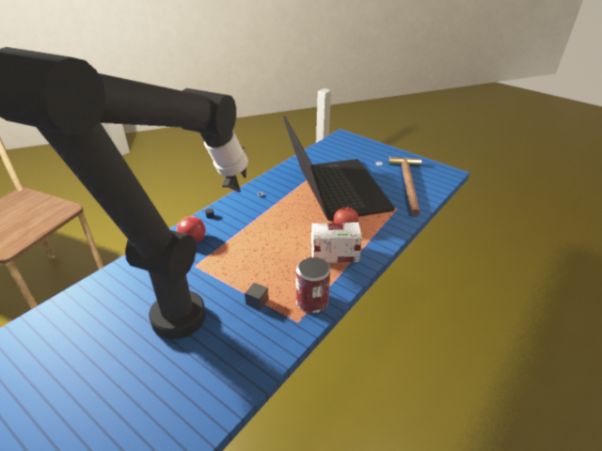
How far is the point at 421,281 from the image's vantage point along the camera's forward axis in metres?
2.335

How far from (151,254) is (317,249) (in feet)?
1.384

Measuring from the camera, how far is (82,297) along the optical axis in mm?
990

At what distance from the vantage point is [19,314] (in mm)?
2147

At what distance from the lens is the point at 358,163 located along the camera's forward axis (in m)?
1.465

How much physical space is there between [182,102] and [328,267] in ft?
1.433

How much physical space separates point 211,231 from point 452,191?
77.2cm

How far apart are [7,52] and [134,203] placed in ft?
0.810

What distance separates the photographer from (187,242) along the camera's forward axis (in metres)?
0.809

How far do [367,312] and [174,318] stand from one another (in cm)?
142.7

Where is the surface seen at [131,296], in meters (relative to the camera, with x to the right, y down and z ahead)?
(-0.389, 0.163, 0.993)

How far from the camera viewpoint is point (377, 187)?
4.420 feet

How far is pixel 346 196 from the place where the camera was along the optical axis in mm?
1303

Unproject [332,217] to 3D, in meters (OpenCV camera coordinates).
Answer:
(0.092, -0.023, 1.219)

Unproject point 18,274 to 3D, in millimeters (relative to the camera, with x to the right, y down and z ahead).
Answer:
(-1206, 211, 1863)

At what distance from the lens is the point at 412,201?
4.152 feet

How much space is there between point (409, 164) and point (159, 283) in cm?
97.2

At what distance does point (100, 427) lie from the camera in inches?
29.60
